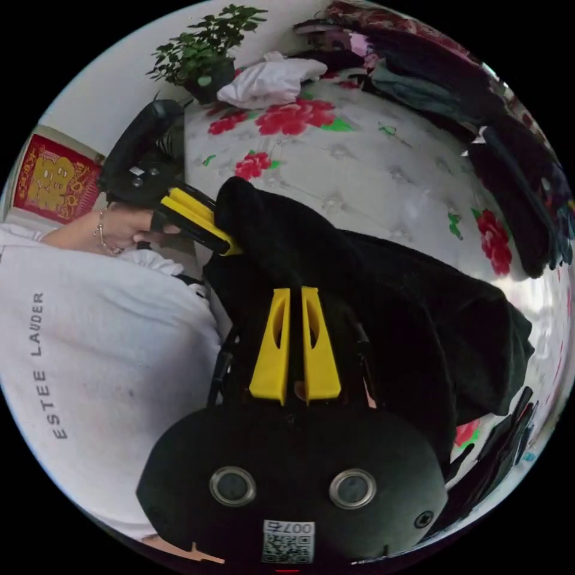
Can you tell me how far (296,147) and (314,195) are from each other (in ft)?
0.49

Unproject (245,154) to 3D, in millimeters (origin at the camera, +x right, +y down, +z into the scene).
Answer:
(-97, -326, 318)

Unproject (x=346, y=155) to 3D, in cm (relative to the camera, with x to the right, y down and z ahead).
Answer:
(12.3, -27.7, 26.5)

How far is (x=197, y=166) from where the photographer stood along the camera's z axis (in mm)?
349

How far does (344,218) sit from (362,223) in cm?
3.0

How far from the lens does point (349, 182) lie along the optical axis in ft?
0.85

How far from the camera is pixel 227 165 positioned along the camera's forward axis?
1.065 ft

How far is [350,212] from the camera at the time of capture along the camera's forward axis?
0.25 meters

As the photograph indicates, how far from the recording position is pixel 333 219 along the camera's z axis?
0.850 ft

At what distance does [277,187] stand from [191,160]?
0.34 metres

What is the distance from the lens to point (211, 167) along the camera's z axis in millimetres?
336

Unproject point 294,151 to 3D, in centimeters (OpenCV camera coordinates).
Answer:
(1.8, -30.3, 29.0)

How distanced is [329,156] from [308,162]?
0.05 meters

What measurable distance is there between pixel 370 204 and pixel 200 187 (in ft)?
1.25

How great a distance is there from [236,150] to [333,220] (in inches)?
12.66

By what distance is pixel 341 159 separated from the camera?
0.27 m

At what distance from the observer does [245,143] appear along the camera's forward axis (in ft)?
1.06

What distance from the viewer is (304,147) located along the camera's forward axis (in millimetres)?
286
